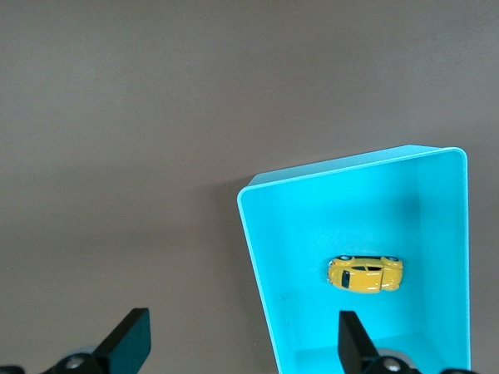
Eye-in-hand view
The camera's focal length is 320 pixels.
how far is the hand from the bin near <259, 250> at the finger tips
(Unit: meters) Format: JSON Answer: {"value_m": 0.230}
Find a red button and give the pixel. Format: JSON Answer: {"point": null}
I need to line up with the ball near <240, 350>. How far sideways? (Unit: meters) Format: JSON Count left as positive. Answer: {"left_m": null}
